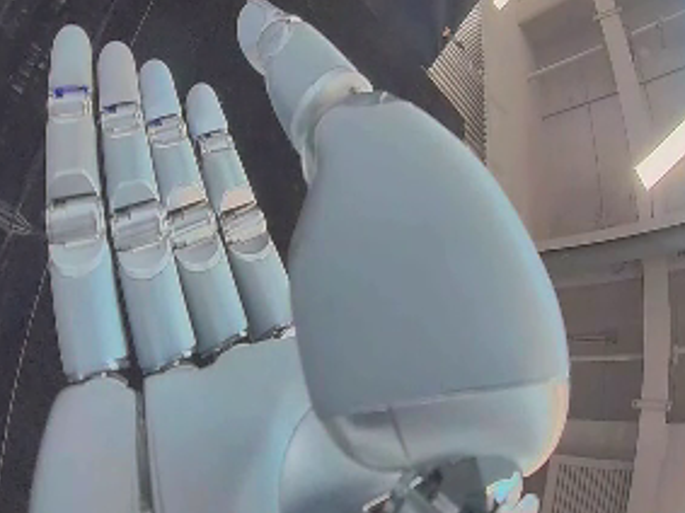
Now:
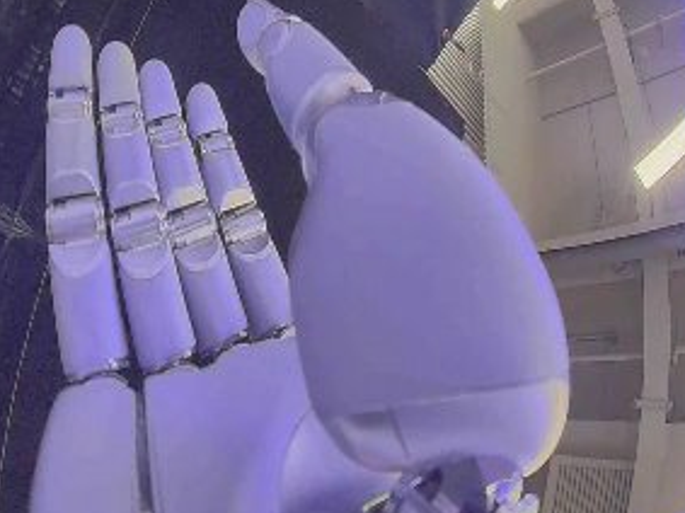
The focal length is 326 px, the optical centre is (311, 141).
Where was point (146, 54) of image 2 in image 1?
[146, 53]
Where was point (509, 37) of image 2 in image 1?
[510, 37]
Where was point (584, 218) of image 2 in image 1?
[584, 219]
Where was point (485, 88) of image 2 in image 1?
[485, 87]
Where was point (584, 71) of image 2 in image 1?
[585, 71]
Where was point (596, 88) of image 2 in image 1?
[597, 88]
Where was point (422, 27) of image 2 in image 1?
[423, 27]
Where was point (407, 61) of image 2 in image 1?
[409, 61]
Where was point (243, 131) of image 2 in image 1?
[243, 131]
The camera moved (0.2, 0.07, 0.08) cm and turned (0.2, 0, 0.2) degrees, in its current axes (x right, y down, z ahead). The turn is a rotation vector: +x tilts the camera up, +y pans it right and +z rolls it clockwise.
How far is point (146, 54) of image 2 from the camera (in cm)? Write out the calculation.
Same point in image 1: (146, 53)
Lens distortion: too large to triangulate
Depth ≈ 61.4 cm
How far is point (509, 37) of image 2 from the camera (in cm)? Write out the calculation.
Same point in image 1: (510, 37)
Lens distortion: too large to triangulate
Depth ≈ 244.0 cm
